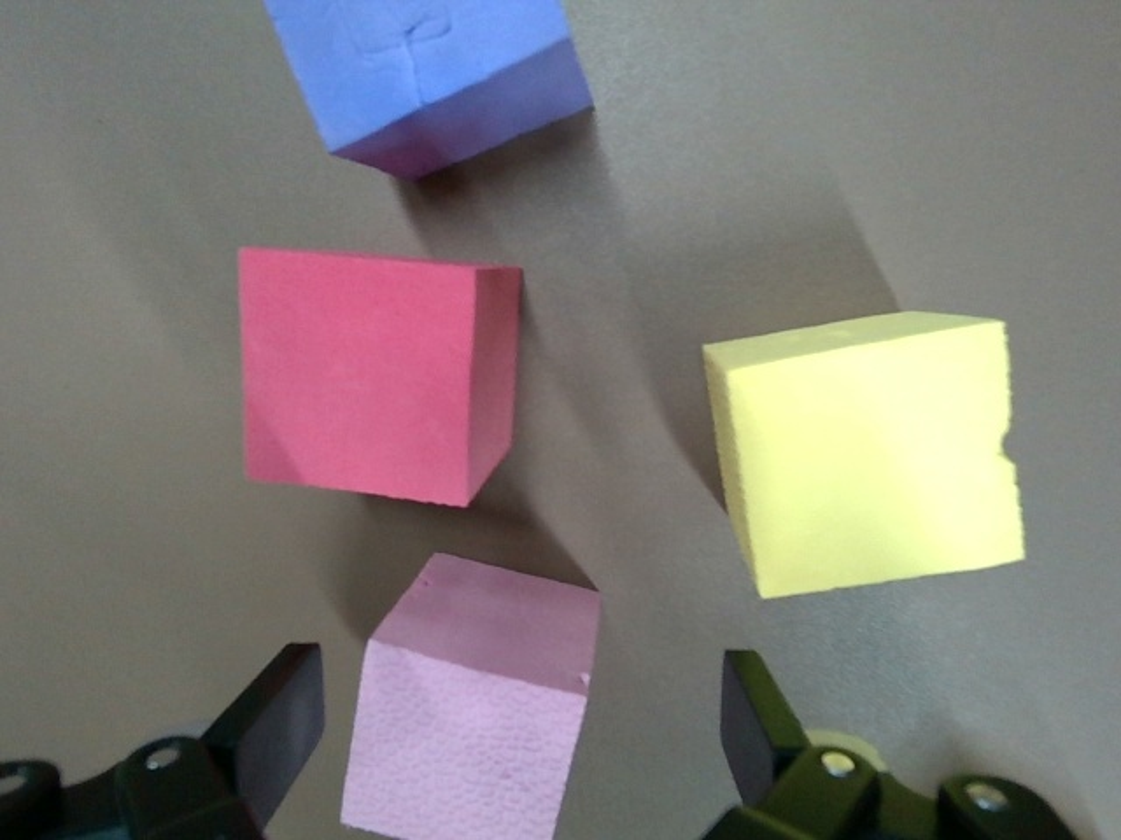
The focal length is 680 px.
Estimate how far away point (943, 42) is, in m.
0.191
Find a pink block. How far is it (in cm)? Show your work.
Location: (470, 720)
Endpoints: (361, 682), (578, 732)
Size in the image = sqrt((578 - 361)^2 + (732 - 682)^2) = 223 px
Real size: about 5.9 cm
Distance from the camera = focal length * real size / size in the image = 680 * 5.9 / 223 = 18.0 cm
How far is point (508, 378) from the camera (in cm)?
21.1
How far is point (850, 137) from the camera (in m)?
0.198
